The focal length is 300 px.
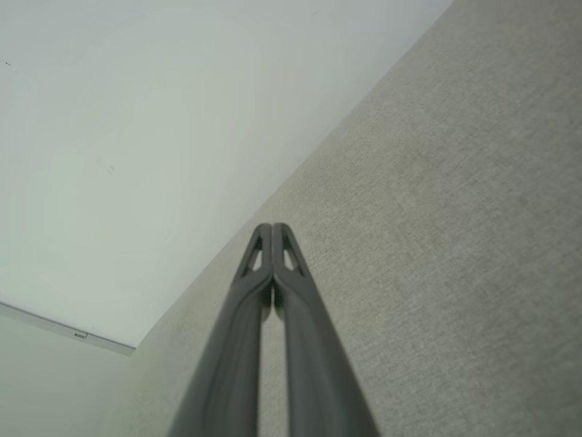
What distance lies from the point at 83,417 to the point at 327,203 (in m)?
1.041

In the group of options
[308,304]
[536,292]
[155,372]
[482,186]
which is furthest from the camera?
[155,372]

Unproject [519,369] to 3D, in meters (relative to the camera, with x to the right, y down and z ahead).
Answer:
(0.101, 0.067, 0.135)

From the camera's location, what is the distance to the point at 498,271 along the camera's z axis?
6.33 inches

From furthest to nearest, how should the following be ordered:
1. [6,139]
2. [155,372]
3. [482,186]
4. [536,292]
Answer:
[6,139] > [155,372] > [482,186] > [536,292]

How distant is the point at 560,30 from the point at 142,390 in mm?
646

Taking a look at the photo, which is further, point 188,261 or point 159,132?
point 188,261

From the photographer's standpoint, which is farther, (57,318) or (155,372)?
(57,318)

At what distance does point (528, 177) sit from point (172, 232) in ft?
2.293

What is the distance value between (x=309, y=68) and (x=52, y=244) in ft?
2.461

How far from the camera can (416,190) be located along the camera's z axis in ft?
0.749

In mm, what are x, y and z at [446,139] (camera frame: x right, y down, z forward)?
(117, -60, 232)

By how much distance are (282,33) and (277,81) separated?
0.261ft

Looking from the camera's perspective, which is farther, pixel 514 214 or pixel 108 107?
pixel 108 107

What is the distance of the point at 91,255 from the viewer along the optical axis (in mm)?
744

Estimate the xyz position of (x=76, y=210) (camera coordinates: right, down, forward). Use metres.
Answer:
(-0.509, -0.018, 0.665)

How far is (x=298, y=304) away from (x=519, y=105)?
0.705 feet

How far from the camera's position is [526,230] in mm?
160

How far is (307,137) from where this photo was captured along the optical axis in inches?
24.37

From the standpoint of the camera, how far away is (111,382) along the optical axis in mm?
936

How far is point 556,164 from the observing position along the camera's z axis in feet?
0.538

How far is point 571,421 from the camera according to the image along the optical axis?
0.115 meters

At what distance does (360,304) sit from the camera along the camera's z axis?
0.214 m
